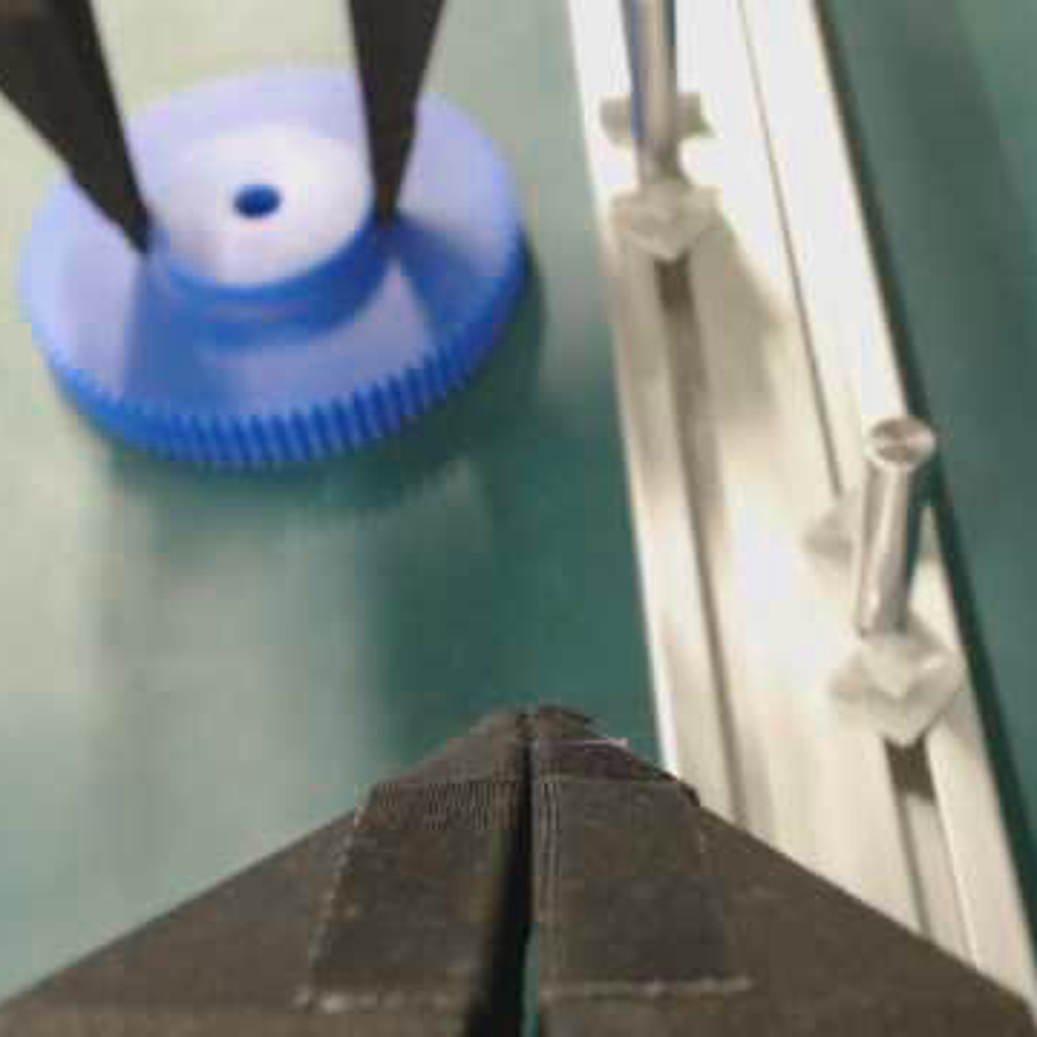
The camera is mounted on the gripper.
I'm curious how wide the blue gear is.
11.2 cm.

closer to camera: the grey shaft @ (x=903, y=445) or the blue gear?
The grey shaft.

